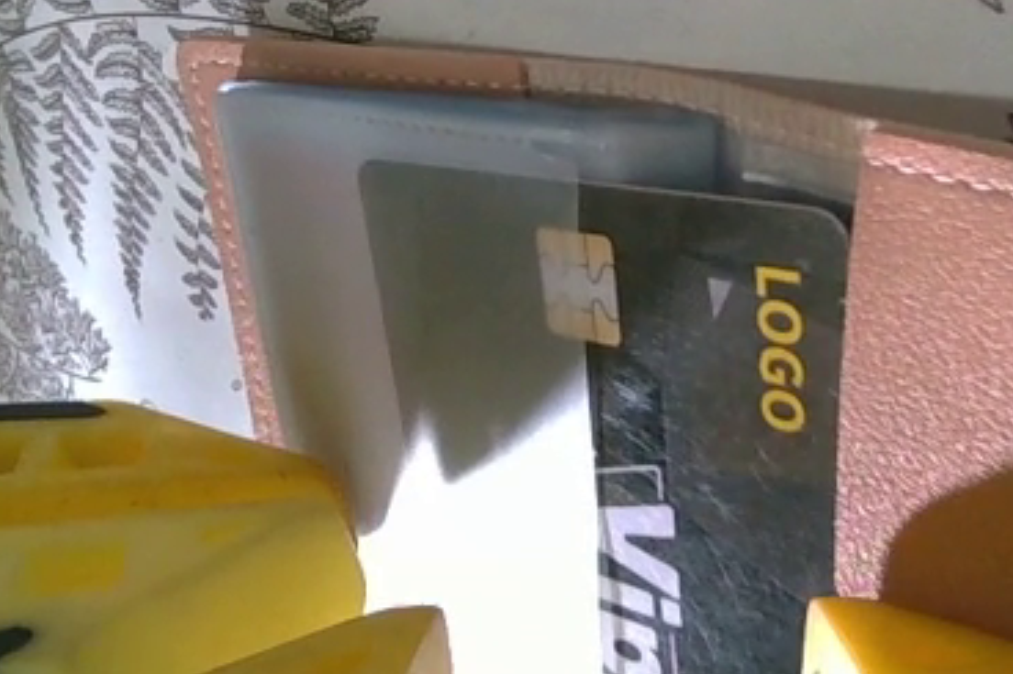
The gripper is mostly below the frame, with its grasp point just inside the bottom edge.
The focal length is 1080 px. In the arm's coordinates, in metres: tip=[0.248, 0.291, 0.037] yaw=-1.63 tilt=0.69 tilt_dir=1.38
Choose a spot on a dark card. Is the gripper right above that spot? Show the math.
Dark card: pixel (733, 504)
Spot straight below the gripper: (709, 582)
Error right in the image ≈ 0.003 m
Error up in the image ≈ 0.010 m
Image right, in the arm's axes = (cos(yaw), sin(yaw)) = (cos(-1.63), sin(-1.63)) = (-0.059, -0.998)
Image up, in the arm's axes = (-sin(yaw), cos(yaw)) = (0.998, -0.059)
Move = error right × image right + error up × image up = 0.003 × (-0.059, -0.998) + 0.010 × (0.998, -0.059) = (0.010, -0.004) m
Goal = tip + move = (0.248, 0.291) + (0.010, -0.004) = (0.258, 0.287) m
Distance to move = √(0.010² + (-0.004)²) = 0.011 m
Lined up (within 0.02 m)? 0.011 < 0.02, so yes
